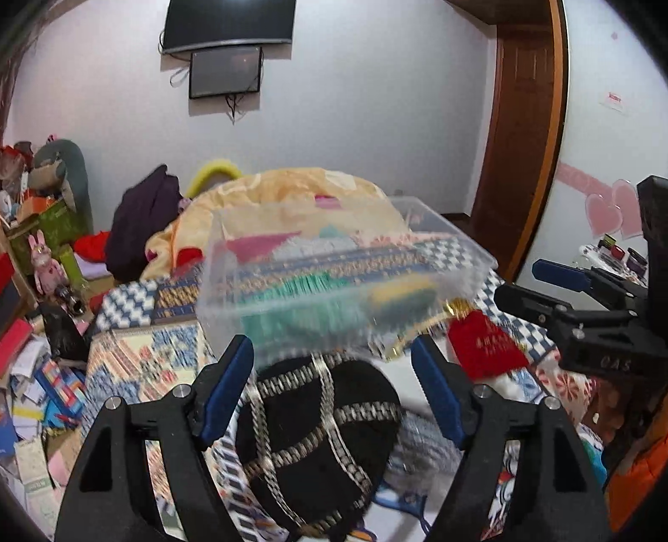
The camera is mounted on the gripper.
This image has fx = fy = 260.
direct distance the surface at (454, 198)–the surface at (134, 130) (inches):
101.0
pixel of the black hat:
(316, 455)
